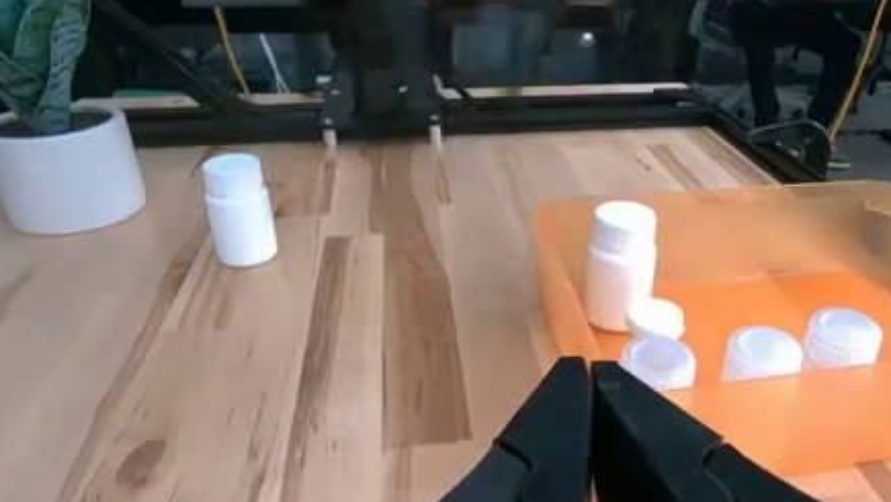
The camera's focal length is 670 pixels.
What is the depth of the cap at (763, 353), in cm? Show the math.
Actual span ≈ 3.1 cm
Endpoints: (728, 353), (801, 353)
Apparent span = 801 - 728 = 73 px
Distance = focal length × actual span / apparent span = 670 × 3.1 / 73 = 28.5 cm
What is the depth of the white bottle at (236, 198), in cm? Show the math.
Actual span ≈ 7.7 cm
Endpoints: (228, 154), (250, 265)
Apparent span = √((250 - 228)² + (265 - 154)²) = 113 px
Distance = focal length × actual span / apparent span = 670 × 7.7 / 113 = 45.7 cm
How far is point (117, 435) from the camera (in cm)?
32.3
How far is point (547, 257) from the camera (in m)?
0.381
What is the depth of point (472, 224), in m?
0.532
